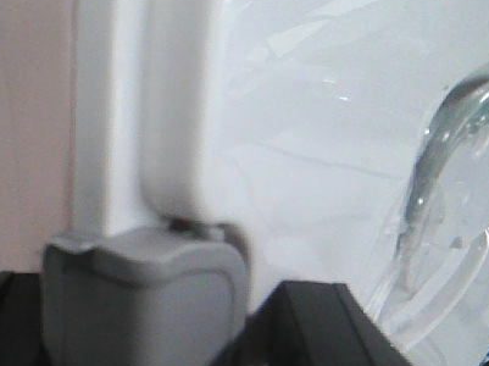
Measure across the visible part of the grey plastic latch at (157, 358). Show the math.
Physical size ≈ 2.7 cm
Edge pixels: (51, 358), (216, 358)
Size in pixels = 216 − 51 = 165 px
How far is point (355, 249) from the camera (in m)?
0.16
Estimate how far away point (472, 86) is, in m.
0.17
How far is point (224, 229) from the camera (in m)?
0.10
